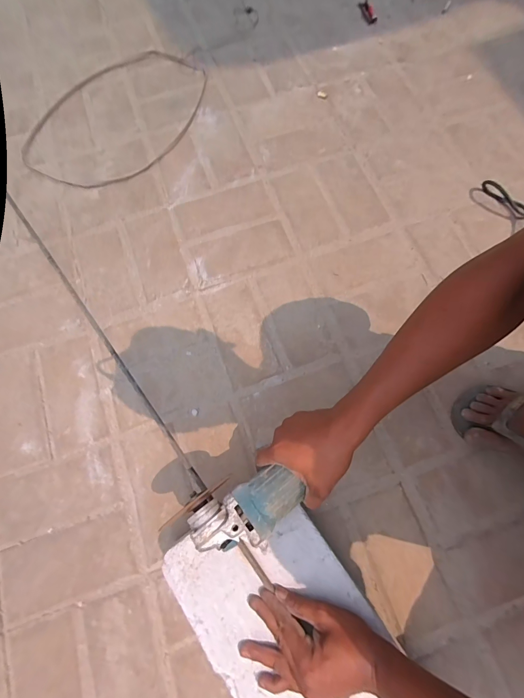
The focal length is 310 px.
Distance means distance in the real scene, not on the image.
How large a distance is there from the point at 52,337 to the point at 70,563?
38.3 cm

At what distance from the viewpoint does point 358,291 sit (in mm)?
594

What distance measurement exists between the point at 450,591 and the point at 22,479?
68.8cm

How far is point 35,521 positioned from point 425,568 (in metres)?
0.608

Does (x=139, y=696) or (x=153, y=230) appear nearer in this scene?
(x=139, y=696)

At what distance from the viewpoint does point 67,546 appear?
48.5 cm

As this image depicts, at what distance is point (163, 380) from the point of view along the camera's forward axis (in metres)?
0.554

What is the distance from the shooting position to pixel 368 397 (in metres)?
0.338

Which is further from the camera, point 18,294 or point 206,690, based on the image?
point 18,294

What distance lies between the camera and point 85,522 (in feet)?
1.625

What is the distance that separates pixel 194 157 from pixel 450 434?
0.765 m

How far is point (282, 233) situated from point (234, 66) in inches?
21.02

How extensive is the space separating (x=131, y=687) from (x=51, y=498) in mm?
288

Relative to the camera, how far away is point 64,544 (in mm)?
486

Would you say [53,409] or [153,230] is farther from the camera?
[153,230]

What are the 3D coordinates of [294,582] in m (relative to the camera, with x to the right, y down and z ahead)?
(0.042, 0.302, 0.403)

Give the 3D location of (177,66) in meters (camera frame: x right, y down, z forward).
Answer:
(-0.214, -0.715, 0.788)

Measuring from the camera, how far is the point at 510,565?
46.9 cm

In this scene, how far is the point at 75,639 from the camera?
0.449 m

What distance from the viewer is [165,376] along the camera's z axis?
0.557 m

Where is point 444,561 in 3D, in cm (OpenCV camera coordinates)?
(27.6, 32.1, 47.0)
